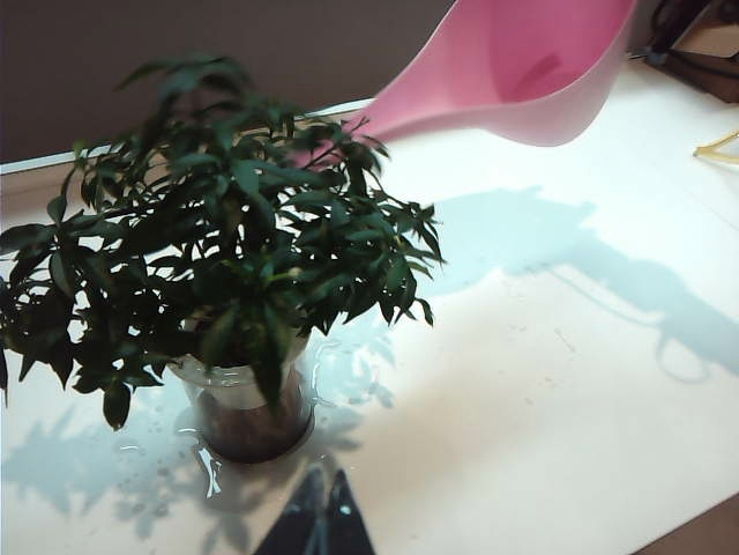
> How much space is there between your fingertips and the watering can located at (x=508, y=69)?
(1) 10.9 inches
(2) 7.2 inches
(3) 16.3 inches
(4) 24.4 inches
3
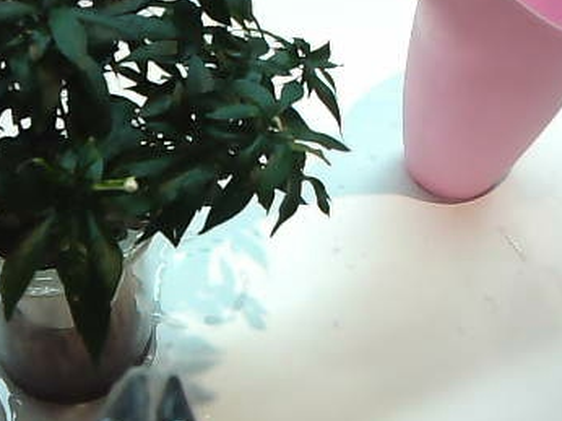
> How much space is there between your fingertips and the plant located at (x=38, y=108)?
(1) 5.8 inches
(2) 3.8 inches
1
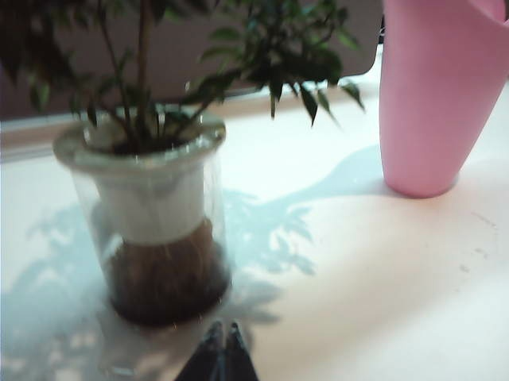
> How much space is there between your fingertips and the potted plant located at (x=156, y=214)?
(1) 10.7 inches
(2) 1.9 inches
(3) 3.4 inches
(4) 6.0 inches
4
